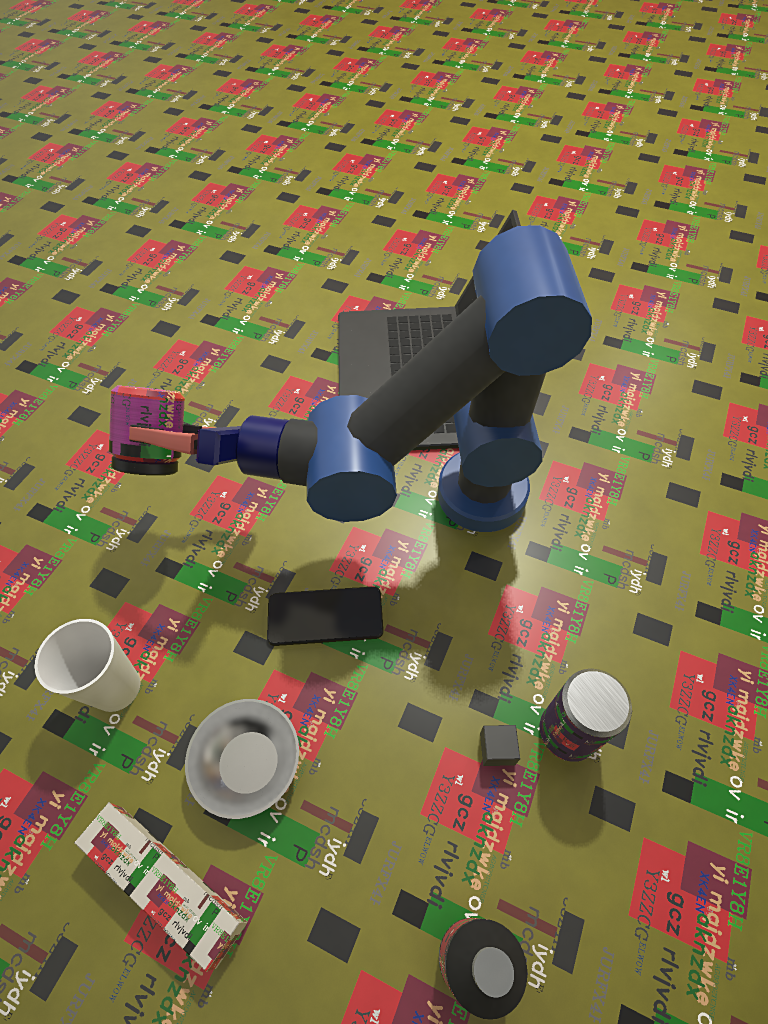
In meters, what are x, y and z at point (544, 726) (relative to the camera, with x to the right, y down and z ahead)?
(0.175, 0.233, 0.671)

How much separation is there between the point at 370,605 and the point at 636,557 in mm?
358

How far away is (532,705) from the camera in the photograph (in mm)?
712

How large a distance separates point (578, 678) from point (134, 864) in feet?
1.54

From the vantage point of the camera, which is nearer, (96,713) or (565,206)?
(96,713)

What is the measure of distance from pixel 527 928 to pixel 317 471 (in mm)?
491

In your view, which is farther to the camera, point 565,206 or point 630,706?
point 565,206

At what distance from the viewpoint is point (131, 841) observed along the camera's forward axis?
1.995 ft

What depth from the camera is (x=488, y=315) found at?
569 mm

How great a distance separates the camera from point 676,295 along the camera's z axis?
110.0 centimetres

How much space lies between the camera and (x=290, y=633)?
29.78 inches

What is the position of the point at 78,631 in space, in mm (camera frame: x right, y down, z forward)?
(-332, 130, 669)

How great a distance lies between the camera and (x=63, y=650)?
2.200 feet

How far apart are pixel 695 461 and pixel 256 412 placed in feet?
2.17

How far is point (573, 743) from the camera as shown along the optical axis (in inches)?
24.40

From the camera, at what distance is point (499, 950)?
0.47 metres

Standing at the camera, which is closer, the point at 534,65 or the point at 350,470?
the point at 350,470
